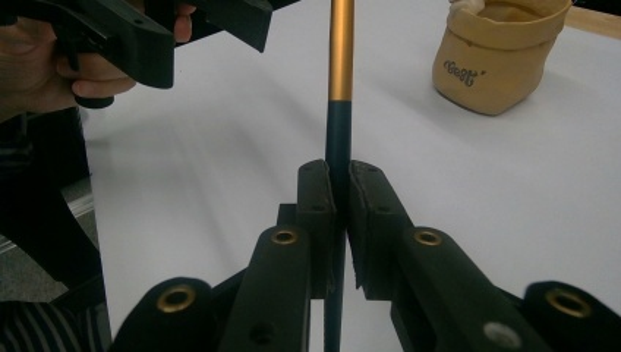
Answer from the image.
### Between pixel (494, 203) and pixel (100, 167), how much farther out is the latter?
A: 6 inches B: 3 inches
B

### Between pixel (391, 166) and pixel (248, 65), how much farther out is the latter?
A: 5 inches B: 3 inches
A

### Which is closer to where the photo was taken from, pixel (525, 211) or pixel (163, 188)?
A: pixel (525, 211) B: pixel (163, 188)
A

